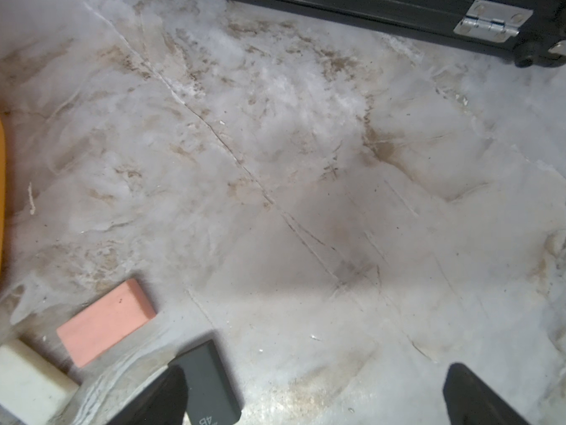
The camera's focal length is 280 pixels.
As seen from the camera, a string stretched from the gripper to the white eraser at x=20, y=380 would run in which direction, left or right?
Left

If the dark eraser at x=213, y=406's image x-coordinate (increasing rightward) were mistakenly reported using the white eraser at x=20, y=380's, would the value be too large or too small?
Too small

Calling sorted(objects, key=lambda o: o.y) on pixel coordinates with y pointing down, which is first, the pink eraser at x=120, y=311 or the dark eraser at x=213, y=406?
The pink eraser

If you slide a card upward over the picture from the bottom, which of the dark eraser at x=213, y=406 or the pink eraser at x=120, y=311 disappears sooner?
The dark eraser

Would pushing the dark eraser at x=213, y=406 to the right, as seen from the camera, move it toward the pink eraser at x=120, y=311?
No

